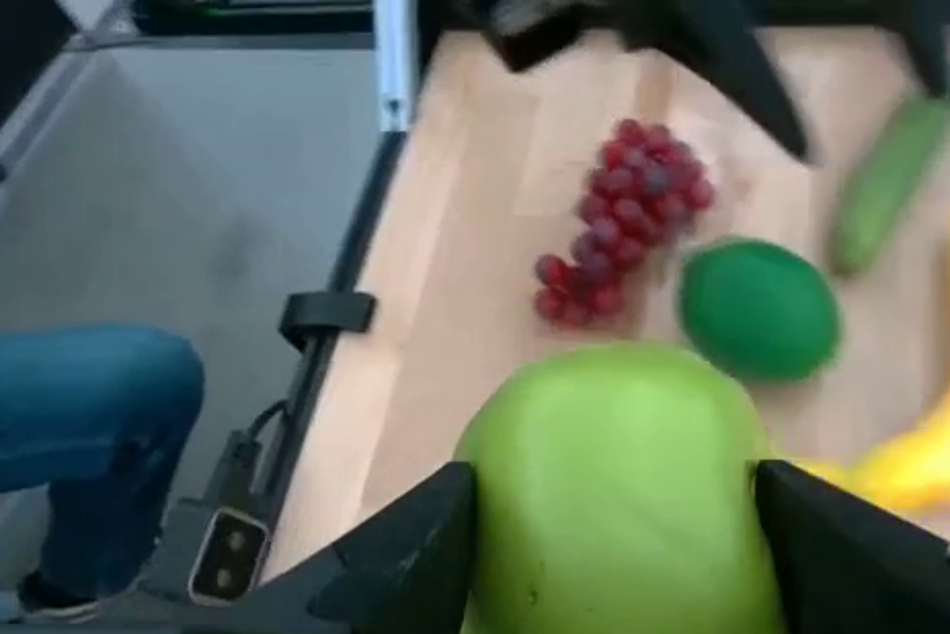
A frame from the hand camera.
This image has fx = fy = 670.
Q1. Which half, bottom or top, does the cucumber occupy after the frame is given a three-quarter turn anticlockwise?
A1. bottom

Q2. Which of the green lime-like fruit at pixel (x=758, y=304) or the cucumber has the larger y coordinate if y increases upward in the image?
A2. the cucumber

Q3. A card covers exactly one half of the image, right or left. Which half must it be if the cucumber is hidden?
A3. right

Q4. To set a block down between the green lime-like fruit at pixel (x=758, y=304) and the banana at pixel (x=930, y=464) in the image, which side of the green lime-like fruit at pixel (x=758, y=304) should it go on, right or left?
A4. right

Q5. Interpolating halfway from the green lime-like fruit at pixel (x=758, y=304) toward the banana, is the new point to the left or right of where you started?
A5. right

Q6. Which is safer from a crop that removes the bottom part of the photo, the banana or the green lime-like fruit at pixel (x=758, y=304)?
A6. the green lime-like fruit

